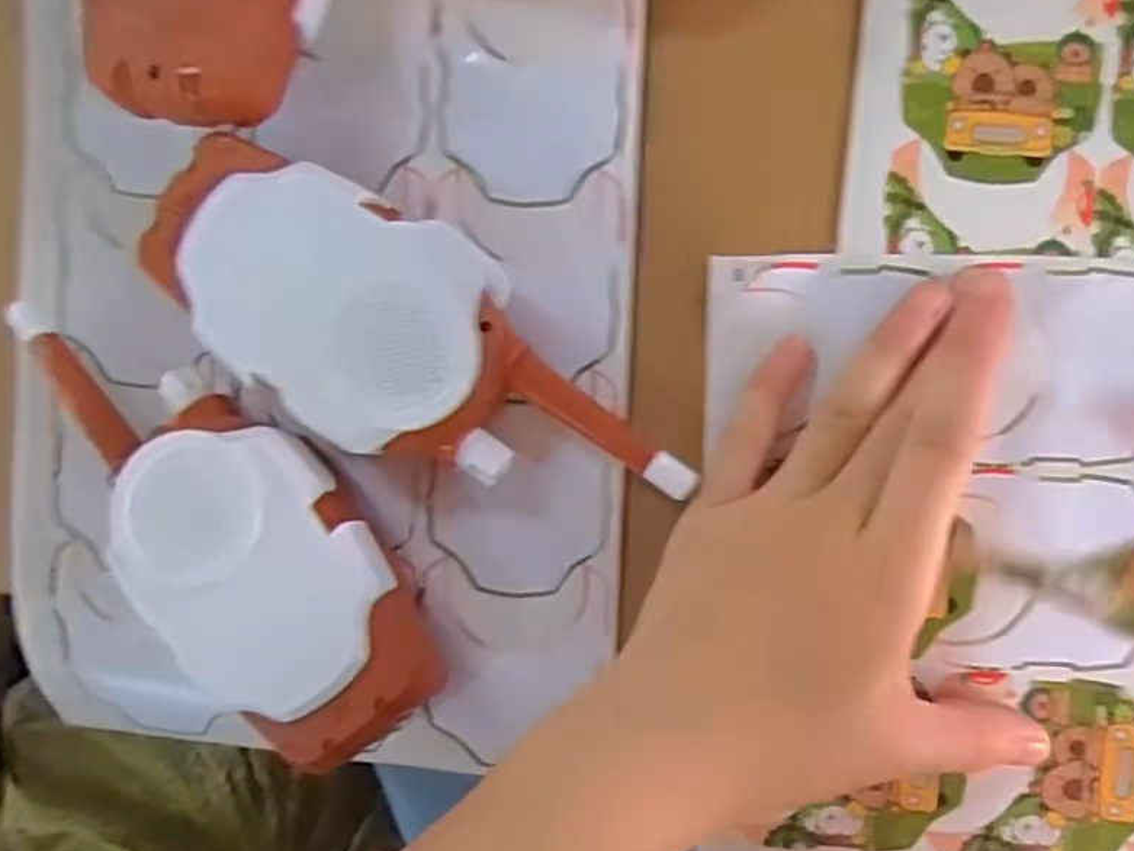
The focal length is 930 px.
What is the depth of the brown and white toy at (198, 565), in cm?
27.9
